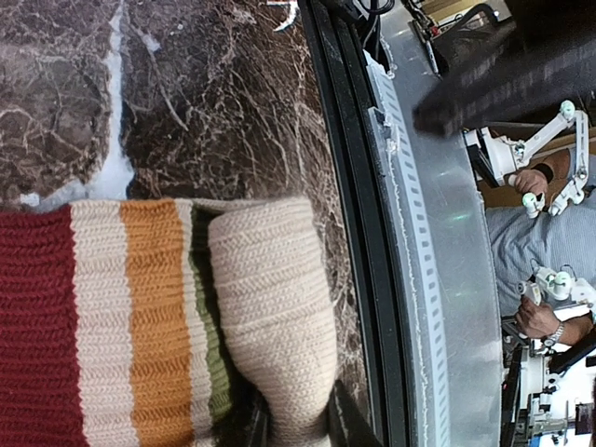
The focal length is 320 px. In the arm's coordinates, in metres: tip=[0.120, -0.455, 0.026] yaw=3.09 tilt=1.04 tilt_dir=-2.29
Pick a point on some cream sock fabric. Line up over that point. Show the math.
Cream sock fabric: pixel (277, 323)
Spot straight below the gripper: (263, 385)
Offset right in the picture ≈ -0.018 m (measured in the arm's xy plane; from this camera angle, the point appears right of the landing spot)
Offset up in the picture ≈ 0.022 m
Picture right, in the arm's axes = (cos(yaw), sin(yaw)) = (cos(3.09), sin(3.09)) = (-0.999, 0.052)
Picture up, in the arm's axes = (-sin(yaw), cos(yaw)) = (-0.052, -0.999)
Move = offset right × picture right + offset up × picture up = -0.018 × (-0.999, 0.052) + 0.022 × (-0.052, -0.999) = (0.017, -0.023) m
New position = tip + move = (0.120, -0.455) + (0.017, -0.023) = (0.137, -0.478) m
Distance to move = √(0.017² + (-0.023)²) = 0.029 m
Lined up before moving (within 0.02 m)? 0.029 ≥ 0.02, so no
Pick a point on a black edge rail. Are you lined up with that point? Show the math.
Black edge rail: pixel (333, 44)
Spot straight below the gripper: (263, 385)
Offset right in the picture ≈ 0.060 m
Offset up in the picture ≈ 0.212 m
Picture right, in the arm's axes = (cos(yaw), sin(yaw)) = (cos(3.09), sin(3.09)) = (-0.999, 0.052)
Picture up, in the arm's axes = (-sin(yaw), cos(yaw)) = (-0.052, -0.999)
Move = offset right × picture right + offset up × picture up = 0.060 × (-0.999, 0.052) + 0.212 × (-0.052, -0.999) = (-0.071, -0.209) m
New position = tip + move = (0.120, -0.455) + (-0.071, -0.209) = (0.049, -0.664) m
Distance to move = √((-0.071)² + (-0.209)²) = 0.221 m
Lined up (within 0.02 m)? 0.221 ≥ 0.02, so no
